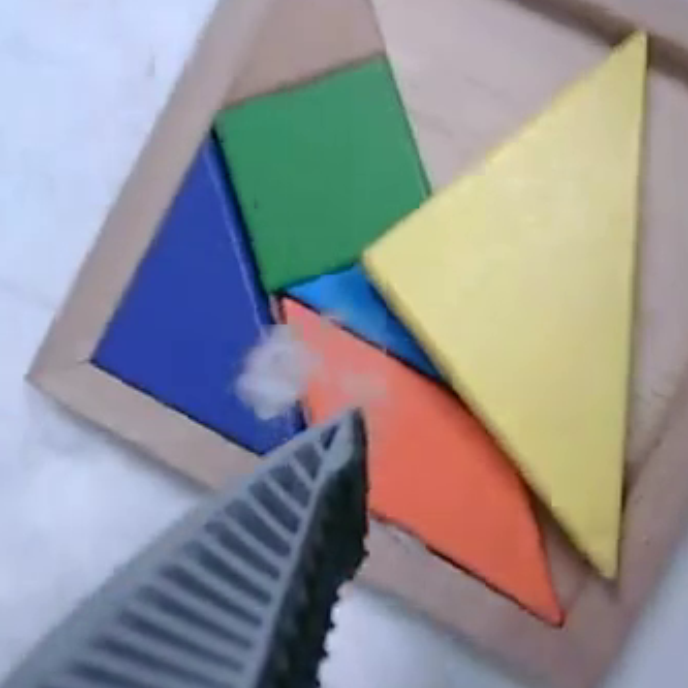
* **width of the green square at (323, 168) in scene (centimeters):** 3.3
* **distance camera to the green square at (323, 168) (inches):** 6.5
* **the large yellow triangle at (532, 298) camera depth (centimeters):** 16.0
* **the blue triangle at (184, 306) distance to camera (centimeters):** 16.7
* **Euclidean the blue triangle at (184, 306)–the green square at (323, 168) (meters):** 0.035
